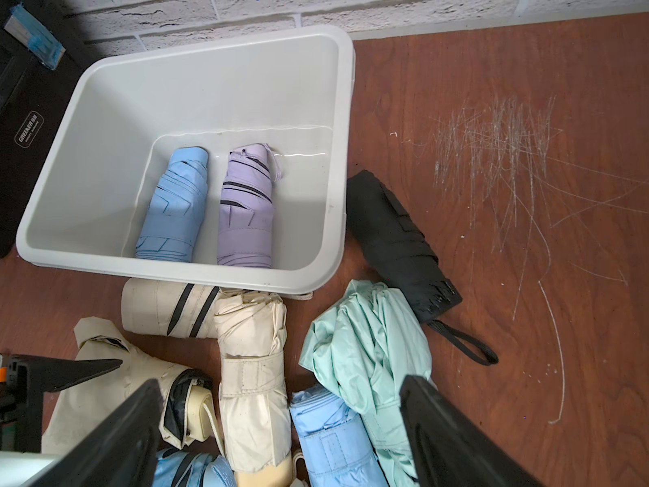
camera to the spot at [375, 106] distance pls
In metres, please. 0.378 m
Depth reading at the spot at [460, 430]? In metres, please. 0.075 m
Please compute the straight-line distance between the spot at [87, 112] and the spot at [306, 273]. In metres, please. 0.298 m
